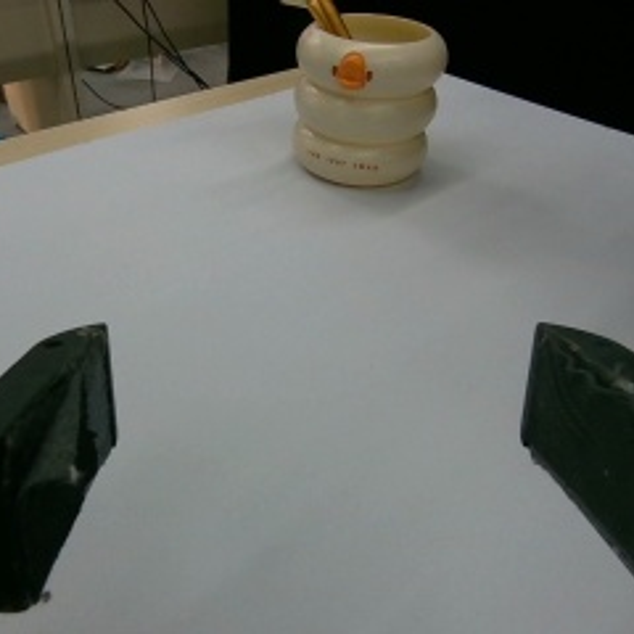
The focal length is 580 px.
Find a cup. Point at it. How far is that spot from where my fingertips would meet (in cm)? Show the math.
Where the fingertips would meet: pixel (323, 355), depth ≈ 11.4 cm
Cup: pixel (368, 112), depth ≈ 38.3 cm
Ahead = object depth - fingertip depth = 38.3 - 11.4 = 26.9 cm
Right of the fingertips ≈ 5.3 cm
Down from the fingertips ≈ -14.5 cm
Distance = sqrt(ahead^2 + right^2 + down^2) = sqrt(26.9^2 + 5.3^2 + (-14.5)^2) = 31.0 cm
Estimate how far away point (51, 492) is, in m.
0.07
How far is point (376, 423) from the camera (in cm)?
25.9
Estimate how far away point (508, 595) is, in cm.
20.2
